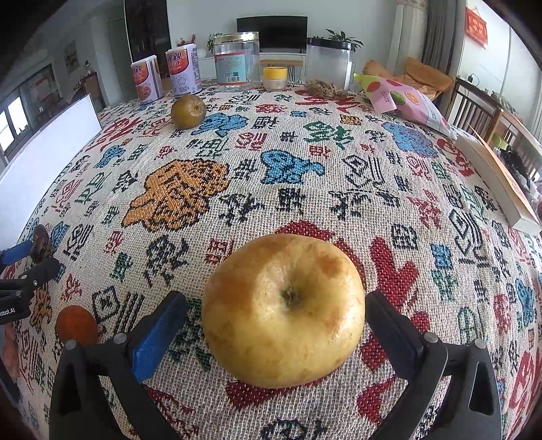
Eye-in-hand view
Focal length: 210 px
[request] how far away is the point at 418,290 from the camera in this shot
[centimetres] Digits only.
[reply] 10.7
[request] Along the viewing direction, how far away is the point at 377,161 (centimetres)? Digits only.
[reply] 18.3
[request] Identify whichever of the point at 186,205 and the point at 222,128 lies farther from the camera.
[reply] point at 222,128
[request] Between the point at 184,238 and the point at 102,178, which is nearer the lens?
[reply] point at 184,238
